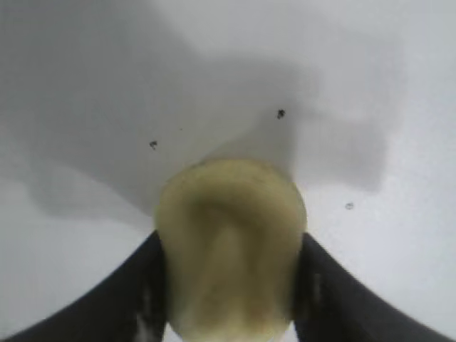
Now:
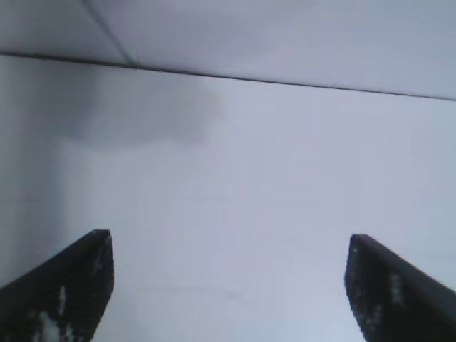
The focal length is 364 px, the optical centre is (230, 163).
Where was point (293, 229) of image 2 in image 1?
out of view
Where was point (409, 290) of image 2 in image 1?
on the gripper
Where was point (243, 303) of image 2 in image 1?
out of view
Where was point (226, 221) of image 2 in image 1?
out of view
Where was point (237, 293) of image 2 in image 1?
out of view
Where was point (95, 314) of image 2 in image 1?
on the gripper
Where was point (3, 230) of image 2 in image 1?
out of view
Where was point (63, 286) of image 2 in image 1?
on the gripper
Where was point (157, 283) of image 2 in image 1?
out of view
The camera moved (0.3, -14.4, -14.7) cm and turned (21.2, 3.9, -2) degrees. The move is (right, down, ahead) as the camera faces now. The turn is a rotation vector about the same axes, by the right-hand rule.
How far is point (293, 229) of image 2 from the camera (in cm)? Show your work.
In image 1: out of view, so can't triangulate
Depth by eye ≈ 28.1 cm
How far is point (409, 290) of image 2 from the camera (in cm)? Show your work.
In image 1: it moves with the camera, so can't triangulate
Depth by eye ≈ 8.6 cm
